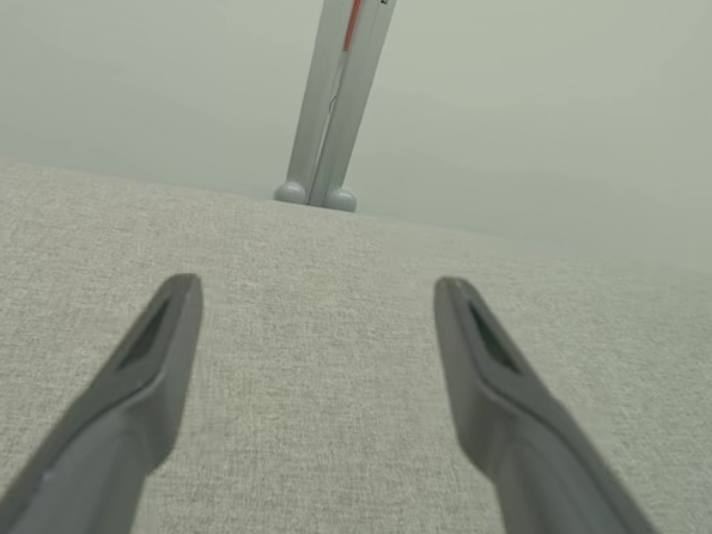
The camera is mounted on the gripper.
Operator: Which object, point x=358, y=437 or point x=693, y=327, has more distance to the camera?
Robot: point x=693, y=327
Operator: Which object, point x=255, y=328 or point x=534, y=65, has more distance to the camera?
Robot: point x=534, y=65
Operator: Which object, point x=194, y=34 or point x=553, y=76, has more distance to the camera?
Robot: point x=553, y=76
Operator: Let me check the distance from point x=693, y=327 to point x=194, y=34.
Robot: 52.4 centimeters
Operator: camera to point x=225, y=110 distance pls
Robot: 65.7 centimeters
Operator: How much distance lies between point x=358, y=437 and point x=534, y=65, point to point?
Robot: 59.9 centimeters
